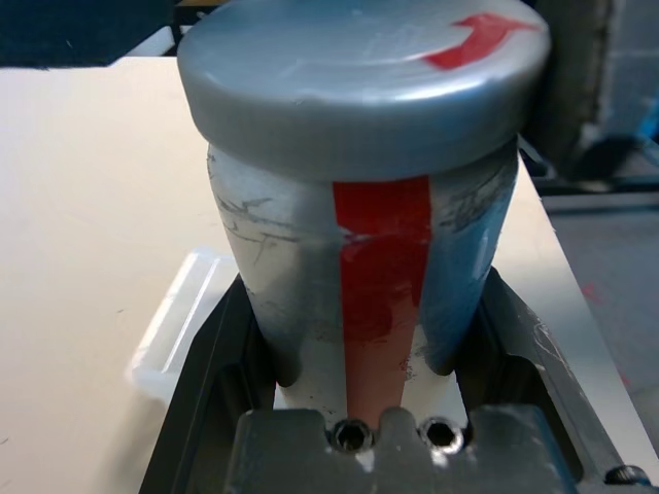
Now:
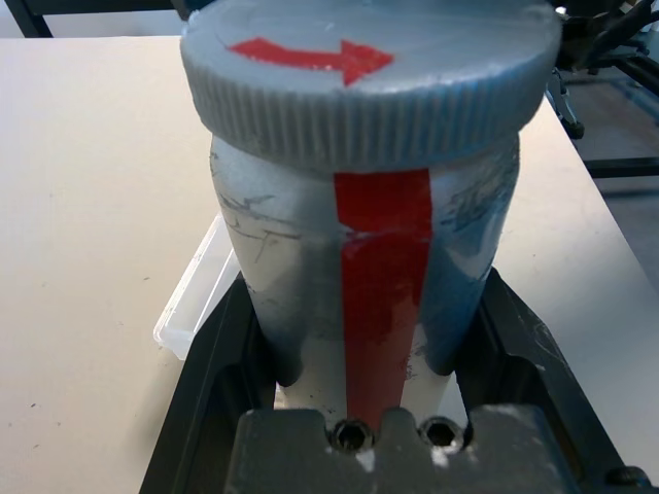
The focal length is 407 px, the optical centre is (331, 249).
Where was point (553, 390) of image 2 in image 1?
on the gripper
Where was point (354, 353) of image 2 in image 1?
on the gripper
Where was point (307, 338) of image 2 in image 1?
on the gripper
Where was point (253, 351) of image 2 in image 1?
on the gripper
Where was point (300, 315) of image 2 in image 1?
on the gripper
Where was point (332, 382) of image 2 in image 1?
on the gripper
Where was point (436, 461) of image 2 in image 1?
on the gripper
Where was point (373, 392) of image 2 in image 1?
on the gripper
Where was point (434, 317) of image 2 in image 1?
on the gripper
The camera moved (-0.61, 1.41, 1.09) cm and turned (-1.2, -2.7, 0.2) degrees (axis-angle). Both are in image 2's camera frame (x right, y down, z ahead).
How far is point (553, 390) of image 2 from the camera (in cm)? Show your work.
In image 1: it moves with the camera, so can't triangulate
Estimated depth ≈ 6.8 cm
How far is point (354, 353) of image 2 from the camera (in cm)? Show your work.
In image 1: it moves with the camera, so can't triangulate
Estimated depth ≈ 7.4 cm
